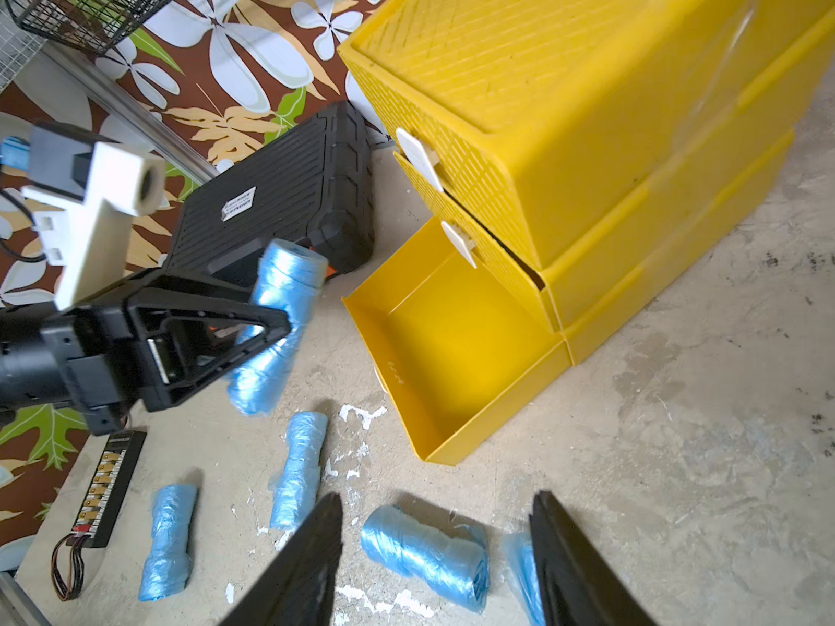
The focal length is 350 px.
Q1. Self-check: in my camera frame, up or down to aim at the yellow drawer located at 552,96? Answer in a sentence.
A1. The answer is up.

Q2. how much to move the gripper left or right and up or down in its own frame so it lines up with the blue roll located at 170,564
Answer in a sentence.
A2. Aligning the claw with the blue roll located at 170,564 in the end effector's frame takes 28.5 centimetres to the left and 30.7 centimetres down.

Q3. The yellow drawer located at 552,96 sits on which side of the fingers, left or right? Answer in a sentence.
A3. The answer is right.

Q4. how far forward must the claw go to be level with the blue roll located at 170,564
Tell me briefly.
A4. About 16.0 centimetres, forward only.

